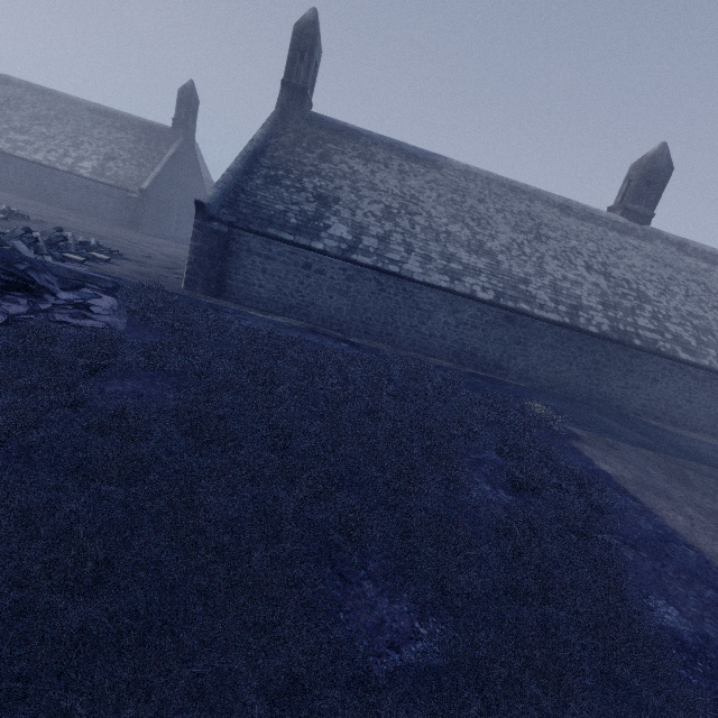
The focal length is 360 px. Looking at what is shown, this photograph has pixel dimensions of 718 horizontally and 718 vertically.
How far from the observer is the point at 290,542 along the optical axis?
133 inches

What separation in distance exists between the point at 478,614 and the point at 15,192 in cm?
3993

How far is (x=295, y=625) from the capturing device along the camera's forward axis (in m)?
2.42

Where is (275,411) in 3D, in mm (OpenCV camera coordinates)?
(-1350, 842, 5797)

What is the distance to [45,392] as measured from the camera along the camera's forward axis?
14.1ft

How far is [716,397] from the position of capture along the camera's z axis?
1555 centimetres

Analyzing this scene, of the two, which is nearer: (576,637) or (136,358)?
(576,637)

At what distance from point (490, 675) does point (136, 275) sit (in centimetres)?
1544

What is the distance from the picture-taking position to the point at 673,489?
27.9ft

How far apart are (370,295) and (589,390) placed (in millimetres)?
10264

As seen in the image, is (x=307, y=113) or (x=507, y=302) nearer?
(x=507, y=302)

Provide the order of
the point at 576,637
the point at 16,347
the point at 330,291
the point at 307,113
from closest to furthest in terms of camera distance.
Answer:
the point at 576,637, the point at 16,347, the point at 330,291, the point at 307,113

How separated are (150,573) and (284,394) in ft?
12.2

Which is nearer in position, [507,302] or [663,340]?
[507,302]

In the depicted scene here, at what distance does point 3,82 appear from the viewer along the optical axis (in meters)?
30.9

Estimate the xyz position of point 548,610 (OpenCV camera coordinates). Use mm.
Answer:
(1794, 2390, 3406)

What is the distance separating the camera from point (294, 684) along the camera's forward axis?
241cm

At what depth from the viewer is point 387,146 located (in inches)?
712

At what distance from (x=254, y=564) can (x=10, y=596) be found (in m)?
1.48

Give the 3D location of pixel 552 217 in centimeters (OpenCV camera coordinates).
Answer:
(991, -726, 1838)

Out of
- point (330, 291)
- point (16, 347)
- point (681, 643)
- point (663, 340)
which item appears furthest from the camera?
point (663, 340)

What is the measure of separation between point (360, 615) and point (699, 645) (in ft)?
13.2

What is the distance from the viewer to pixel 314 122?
17609mm
